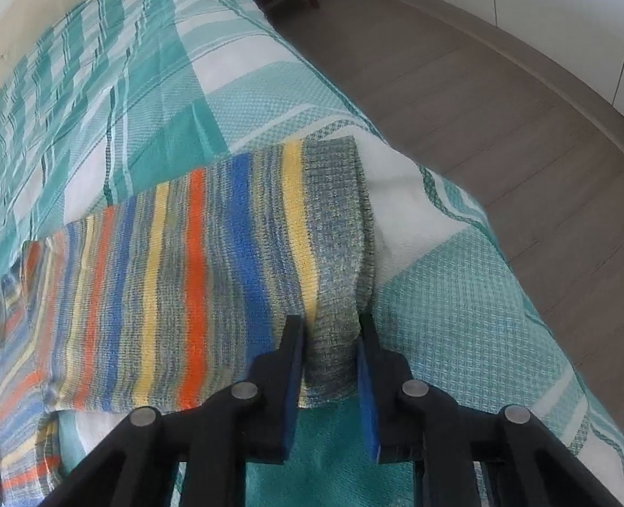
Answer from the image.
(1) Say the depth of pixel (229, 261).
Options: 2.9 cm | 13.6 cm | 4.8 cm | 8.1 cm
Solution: 13.6 cm
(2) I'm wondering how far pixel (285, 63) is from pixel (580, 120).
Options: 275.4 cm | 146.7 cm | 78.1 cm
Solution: 78.1 cm
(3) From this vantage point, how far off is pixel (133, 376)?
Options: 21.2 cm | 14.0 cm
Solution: 14.0 cm
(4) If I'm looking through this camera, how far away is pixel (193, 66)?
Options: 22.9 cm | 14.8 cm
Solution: 22.9 cm
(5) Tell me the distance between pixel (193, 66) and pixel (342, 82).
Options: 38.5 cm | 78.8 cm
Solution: 78.8 cm
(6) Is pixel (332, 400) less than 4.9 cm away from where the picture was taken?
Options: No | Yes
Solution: No
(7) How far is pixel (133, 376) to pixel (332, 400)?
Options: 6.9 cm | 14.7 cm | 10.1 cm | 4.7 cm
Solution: 10.1 cm
